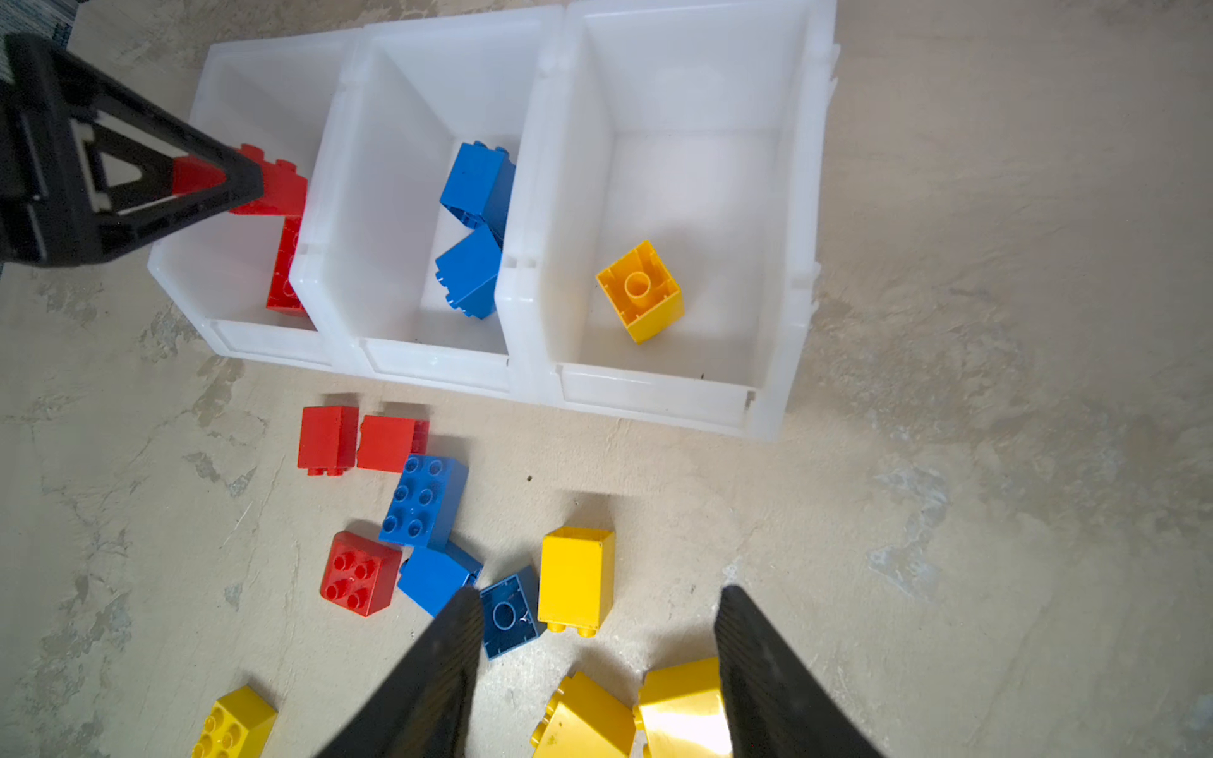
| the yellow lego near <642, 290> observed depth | 223 millimeters |
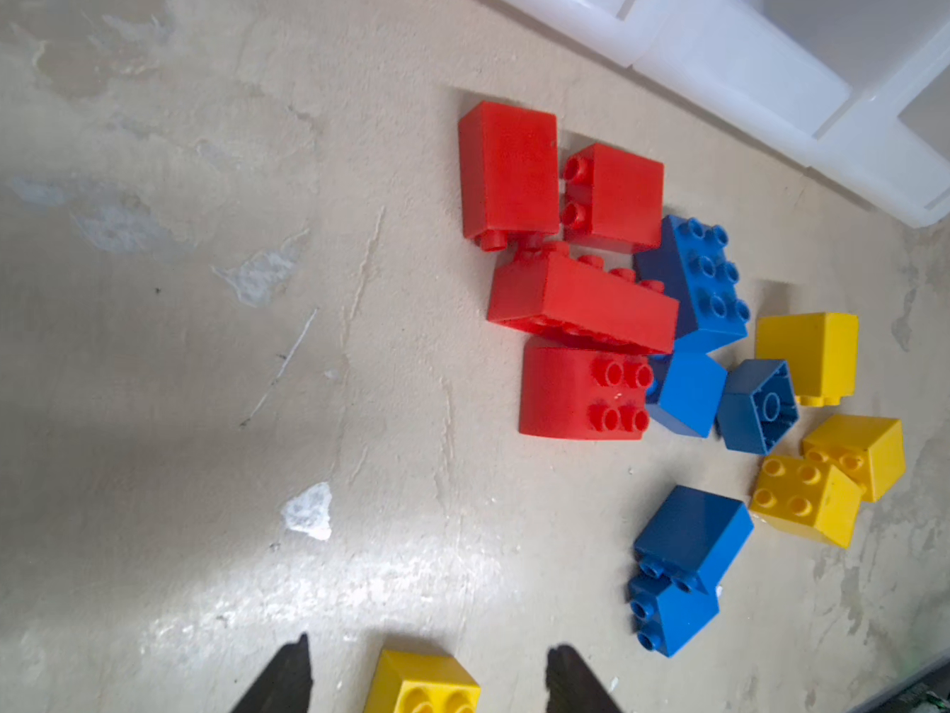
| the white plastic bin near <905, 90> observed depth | 196 millimeters |
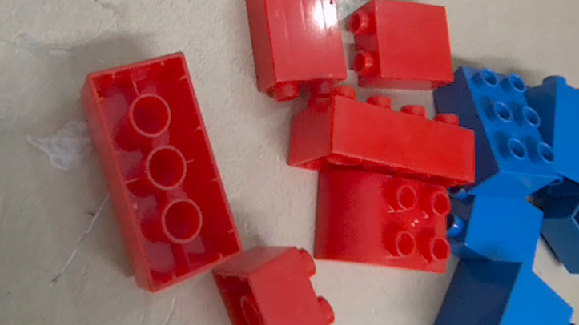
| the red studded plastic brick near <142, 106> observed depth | 172 millimeters |
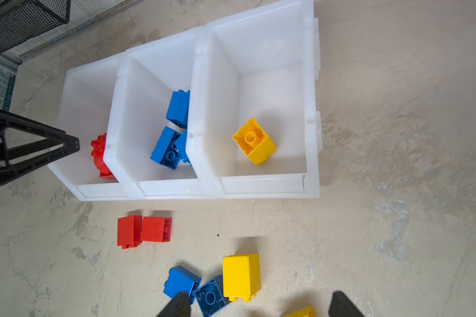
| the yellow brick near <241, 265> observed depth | 231 millimeters |
